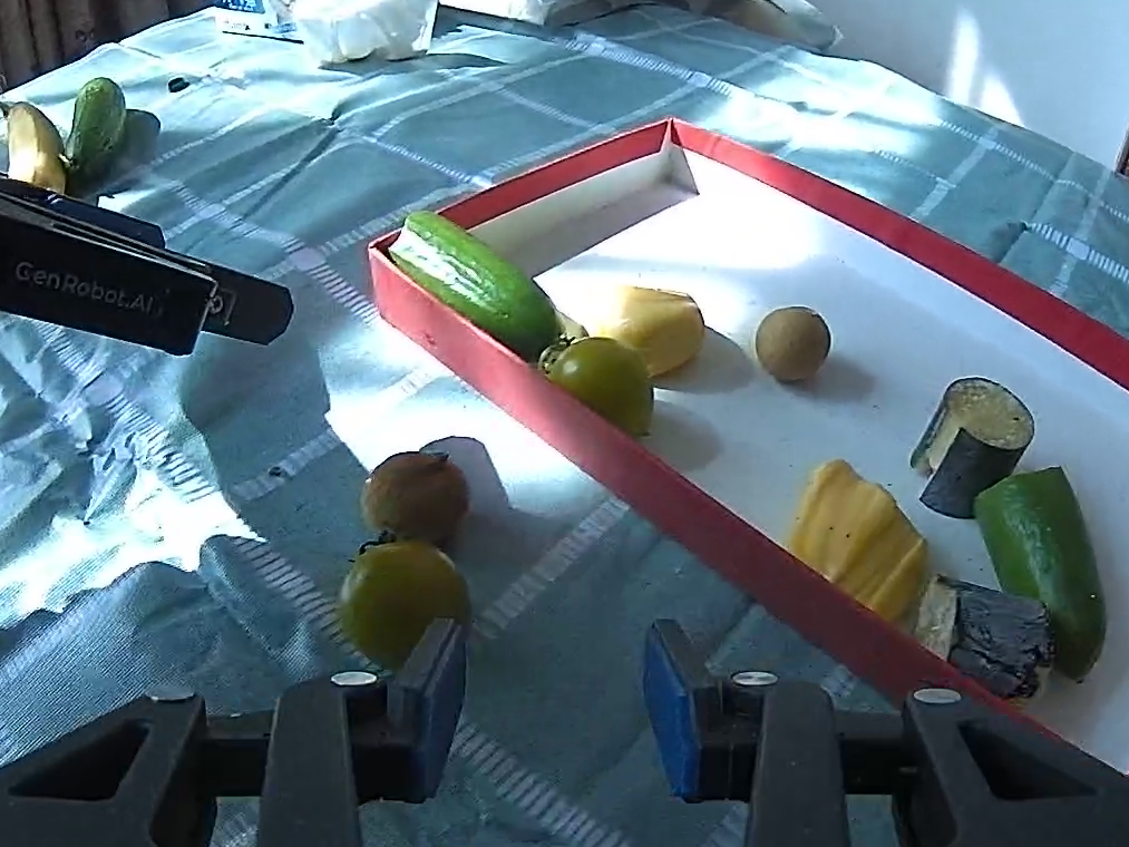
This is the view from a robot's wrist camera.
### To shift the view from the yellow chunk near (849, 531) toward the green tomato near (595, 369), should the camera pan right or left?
Left

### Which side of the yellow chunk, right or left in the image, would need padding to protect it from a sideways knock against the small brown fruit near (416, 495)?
Left

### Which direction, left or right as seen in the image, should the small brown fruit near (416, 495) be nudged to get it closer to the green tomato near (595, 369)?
Right

